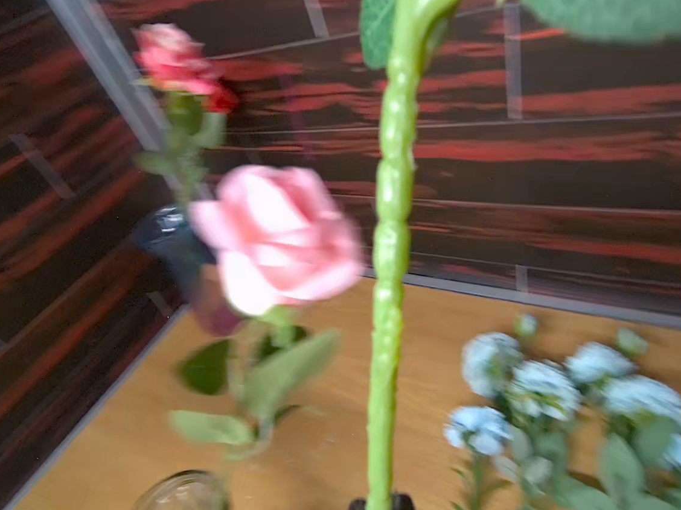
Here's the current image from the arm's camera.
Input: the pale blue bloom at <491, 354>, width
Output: about 0.063 m
